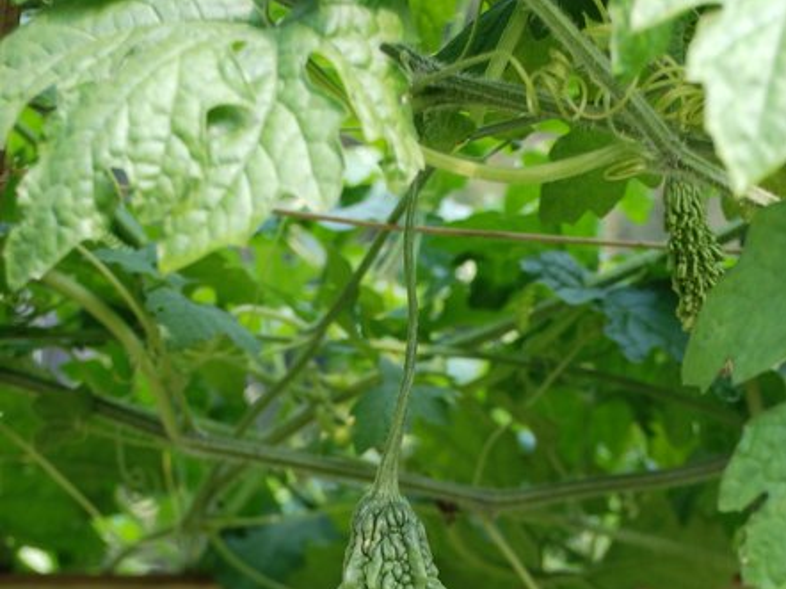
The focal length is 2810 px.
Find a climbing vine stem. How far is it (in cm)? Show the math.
Pixel: (409, 353)
Edges: (392, 495), (424, 171)
Apparent size = √((424 - 392)² + (495 - 171)²) = 326 px
Actual size ≈ 8.4 cm
Depth = focal length × actual size / apparent size = 2810 × 8.4 / 326 = 72.4 cm
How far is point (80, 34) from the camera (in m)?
0.713
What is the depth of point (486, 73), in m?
0.817
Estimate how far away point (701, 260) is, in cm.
81.8
